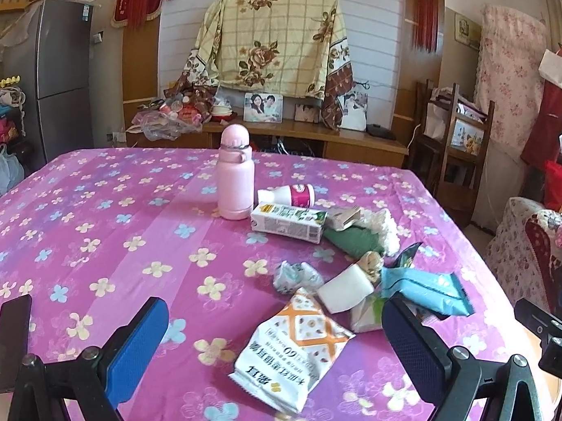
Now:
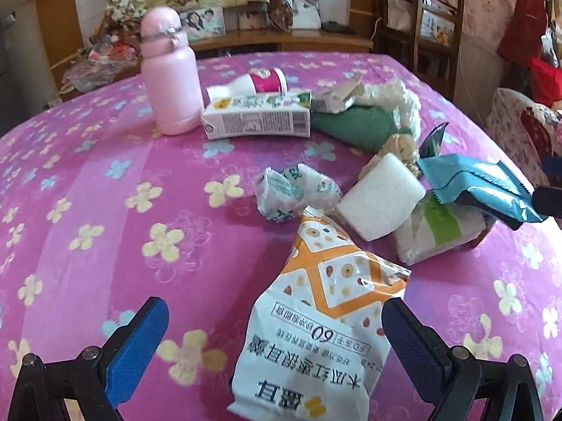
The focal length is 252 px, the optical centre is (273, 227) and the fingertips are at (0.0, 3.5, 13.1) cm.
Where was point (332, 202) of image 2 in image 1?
[316, 288]
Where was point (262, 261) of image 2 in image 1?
[267, 312]
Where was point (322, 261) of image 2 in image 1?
[298, 315]
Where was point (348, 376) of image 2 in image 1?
[298, 378]
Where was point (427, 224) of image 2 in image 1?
[372, 310]
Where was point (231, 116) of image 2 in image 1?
[270, 219]
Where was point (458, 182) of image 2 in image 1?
[397, 285]
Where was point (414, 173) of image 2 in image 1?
[374, 277]
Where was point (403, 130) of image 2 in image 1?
[378, 249]
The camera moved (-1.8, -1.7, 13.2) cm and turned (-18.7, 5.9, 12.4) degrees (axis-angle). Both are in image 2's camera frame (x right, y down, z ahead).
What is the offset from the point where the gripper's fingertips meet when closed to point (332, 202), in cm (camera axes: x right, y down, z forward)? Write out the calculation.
Match in image 1: (316, 288)
Lens distortion: small
With the camera's turn undone = (316, 288) rotated by (18.7, -5.9, -12.4) degrees = (292, 197)
Shift in x = 292 − 332 = -40 px
Pixels from centre = 292 − 273 = 19 px
Depth = (focal length × move right − pixels from centre × move ahead) / shift = (252 × (-1.8) − 19 × 13.2) / (-40) = (-453.6 − 250.8) / (-40) = -704.4 / (-40) = 17.6 cm
Right of the camera ≈ 4.3 cm
Down from the camera ≈ -1.8 cm
From the fingertips = (right, down, depth) − fingertips = (4.3, -1.8, 17.6) − (0.0, 3.5, 13.1) = (4.3, -5.3, 4.5) cm
Between the fingers? no
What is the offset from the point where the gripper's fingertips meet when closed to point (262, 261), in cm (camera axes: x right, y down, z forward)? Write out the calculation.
Match in image 1: (267, 312)
Lens distortion: too large to triangulate
Estimated depth ≈ 17.7 cm
Right of the camera = (x − centre x) × depth / focal length = (262 − 273) × 17.7 / 252 = -0.8 cm
Down from the camera = (y − centre y) × depth / focal length = (261 − 227) × 17.7 / 252 = 2.4 cm
From the fingertips = (right, down, depth) − fingertips = (-0.8, 2.4, 17.7) − (0.0, 3.5, 13.1) = (-0.8, -1.1, 4.6) cm
Between the fingers? no
